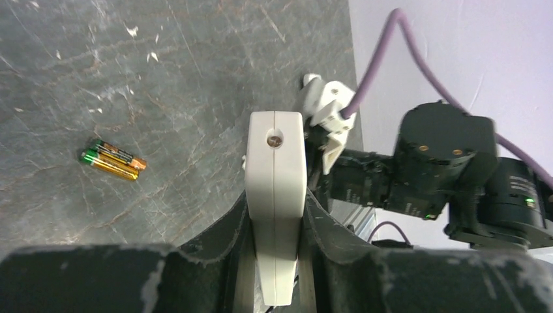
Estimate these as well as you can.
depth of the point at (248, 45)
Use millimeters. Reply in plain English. The z-distance from the camera to the point at (248, 45) is 366 millimeters.
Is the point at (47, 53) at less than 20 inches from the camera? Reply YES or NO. YES
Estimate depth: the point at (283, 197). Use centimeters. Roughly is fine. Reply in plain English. From where the picture was taken, the point at (283, 197) is about 10 centimeters away.
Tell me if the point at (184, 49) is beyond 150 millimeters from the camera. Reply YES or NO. YES
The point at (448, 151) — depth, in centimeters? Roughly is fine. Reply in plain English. The z-distance from the camera to the point at (448, 151) is 20 centimeters.
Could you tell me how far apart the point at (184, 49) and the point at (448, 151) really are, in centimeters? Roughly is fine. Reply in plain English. The point at (184, 49) and the point at (448, 151) are 25 centimeters apart.
